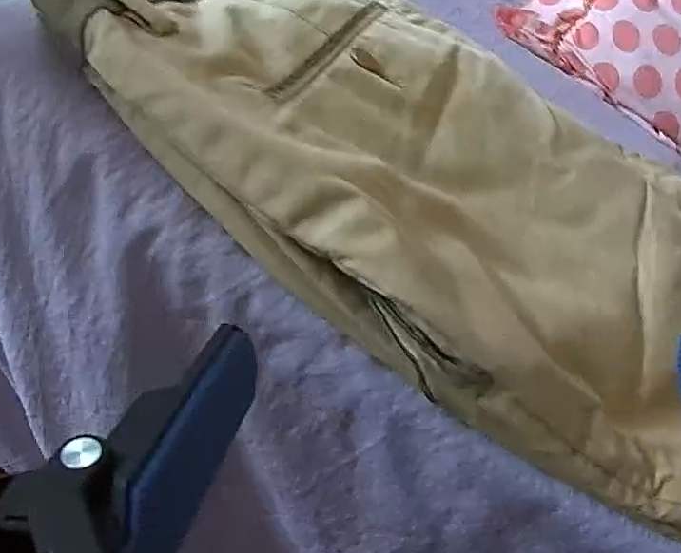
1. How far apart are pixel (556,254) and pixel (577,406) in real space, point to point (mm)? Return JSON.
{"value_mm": 80}
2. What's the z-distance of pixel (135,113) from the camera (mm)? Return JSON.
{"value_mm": 164}
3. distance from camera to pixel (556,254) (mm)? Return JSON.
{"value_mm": 216}
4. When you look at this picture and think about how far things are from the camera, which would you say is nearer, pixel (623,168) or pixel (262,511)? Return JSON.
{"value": "pixel (262,511)"}
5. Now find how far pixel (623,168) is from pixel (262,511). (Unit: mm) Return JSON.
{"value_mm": 242}
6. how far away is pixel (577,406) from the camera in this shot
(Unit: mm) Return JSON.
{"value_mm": 154}
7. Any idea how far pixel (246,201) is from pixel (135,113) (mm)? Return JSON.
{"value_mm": 48}
